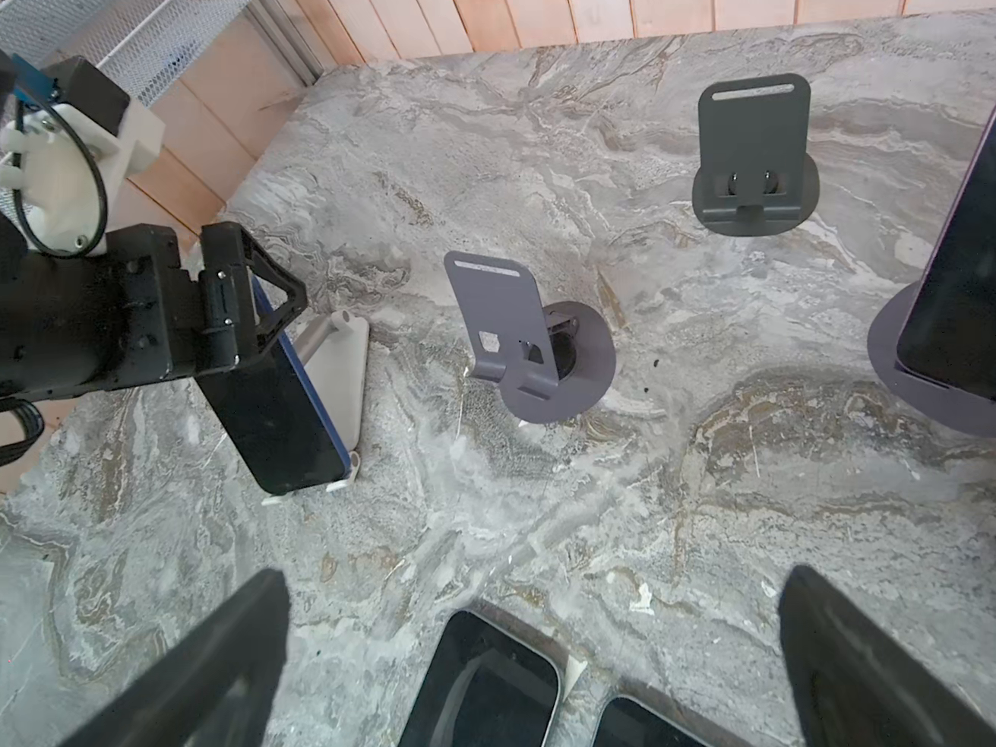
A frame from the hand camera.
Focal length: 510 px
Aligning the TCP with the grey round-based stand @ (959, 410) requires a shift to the right.
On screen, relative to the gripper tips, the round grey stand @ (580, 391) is higher.
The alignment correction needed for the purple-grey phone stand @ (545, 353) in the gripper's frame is 0.010 metres right and 0.062 metres down.
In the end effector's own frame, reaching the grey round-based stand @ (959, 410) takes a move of 0.217 metres right, 0.071 metres down and 0.140 metres forward.
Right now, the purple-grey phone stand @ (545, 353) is 0.190 metres from the gripper tips.
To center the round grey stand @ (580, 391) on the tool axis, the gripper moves 0.034 metres right and 0.108 metres down.
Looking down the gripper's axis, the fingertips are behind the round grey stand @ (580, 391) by 0.209 metres.
